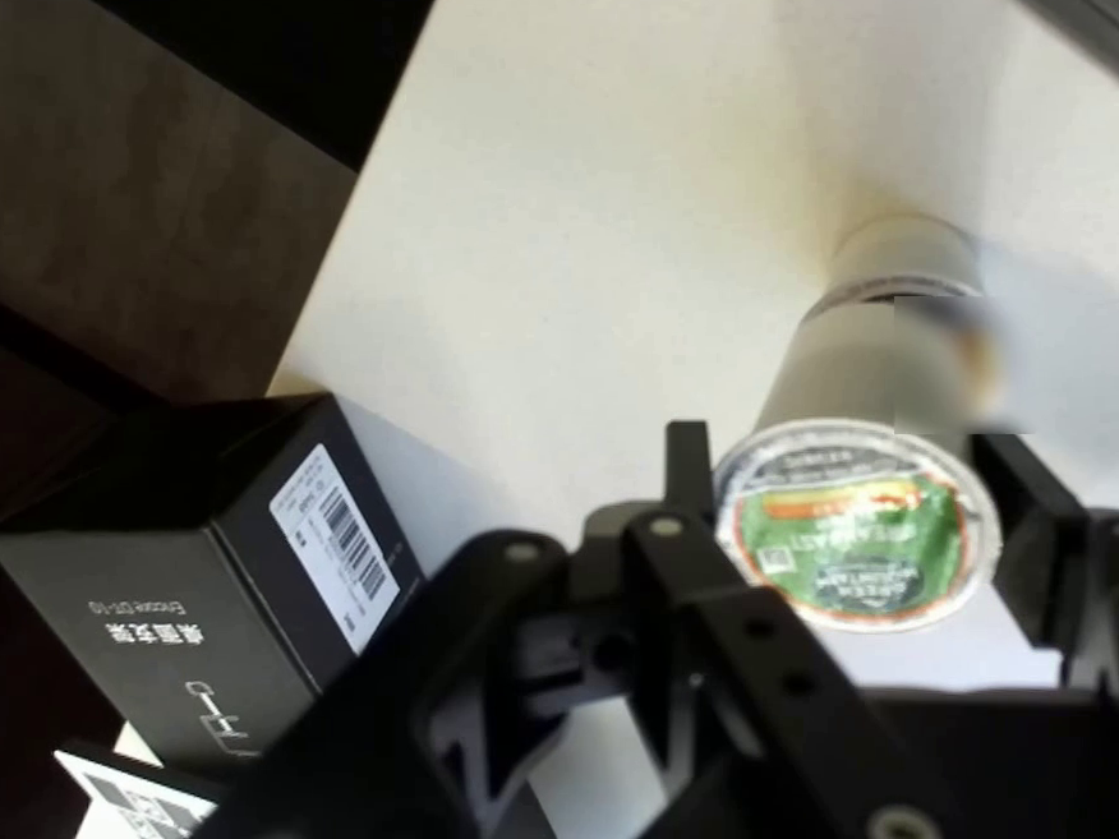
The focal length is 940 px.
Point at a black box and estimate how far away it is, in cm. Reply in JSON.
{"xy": [208, 559], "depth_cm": 25.9}
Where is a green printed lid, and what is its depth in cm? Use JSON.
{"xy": [856, 511], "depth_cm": 15.3}
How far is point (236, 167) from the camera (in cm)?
134.6
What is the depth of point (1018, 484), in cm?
14.3
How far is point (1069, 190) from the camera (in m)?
0.218
